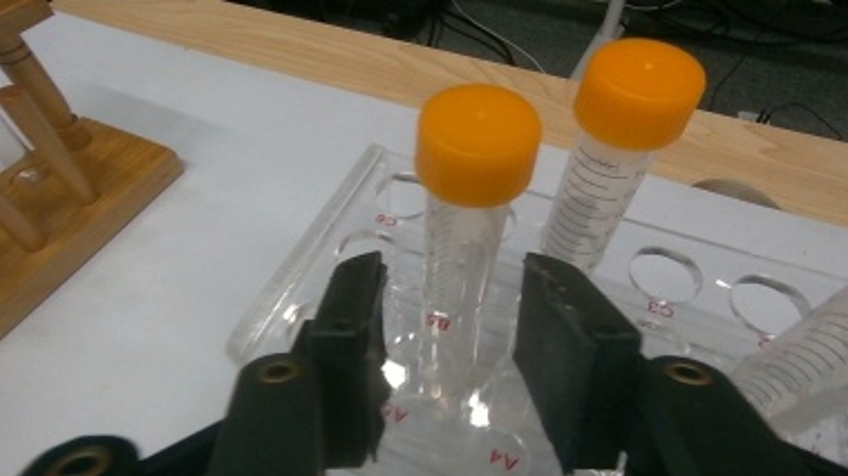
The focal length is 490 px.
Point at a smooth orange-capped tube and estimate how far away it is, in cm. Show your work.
Location: (479, 121)
Edges: (417, 146), (538, 146)
Span in pixels = 538 - 417 = 121 px
Actual span ≈ 2.0 cm
Distance = focal length × actual span / span in pixels = 490 × 2.0 / 121 = 8.1 cm
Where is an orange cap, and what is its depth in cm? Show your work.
Location: (643, 81)
Edges: (616, 147), (661, 42)
Span in pixels = √((661 - 616)² + (147 - 42)²) = 114 px
Actual span ≈ 2.1 cm
Distance = focal length × actual span / span in pixels = 490 × 2.1 / 114 = 9.0 cm
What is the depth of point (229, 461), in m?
0.05
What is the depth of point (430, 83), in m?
0.33
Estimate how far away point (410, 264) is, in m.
0.13
